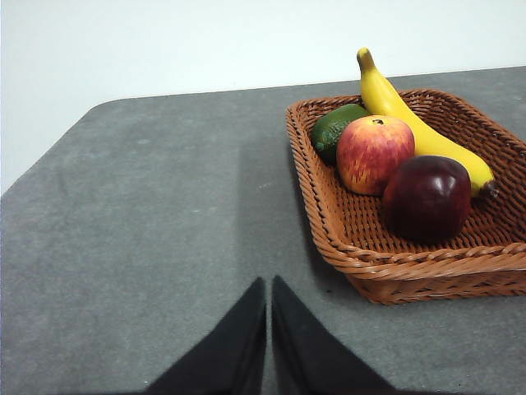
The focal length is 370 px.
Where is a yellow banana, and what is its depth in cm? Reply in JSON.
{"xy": [382, 100], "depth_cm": 39.3}
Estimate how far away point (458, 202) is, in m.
0.266
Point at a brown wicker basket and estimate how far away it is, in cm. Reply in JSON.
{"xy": [391, 269], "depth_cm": 20.7}
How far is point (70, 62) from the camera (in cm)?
65.6
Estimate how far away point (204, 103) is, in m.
0.656
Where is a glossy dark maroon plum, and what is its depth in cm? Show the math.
Position in the image: (426, 203)
Opposite edges: (426, 155), (426, 243)
Size in pixels = 243 - 155 = 88 px
Real size ~ 6.6 cm
Depth = focal length * real size / size in pixels = 370 * 6.6 / 88 = 27.8 cm
